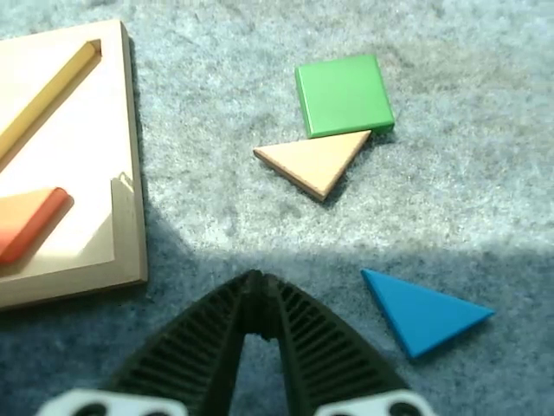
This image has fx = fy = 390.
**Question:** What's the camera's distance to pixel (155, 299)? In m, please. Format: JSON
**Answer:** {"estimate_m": 0.151}

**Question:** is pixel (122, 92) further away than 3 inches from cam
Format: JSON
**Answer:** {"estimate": true}

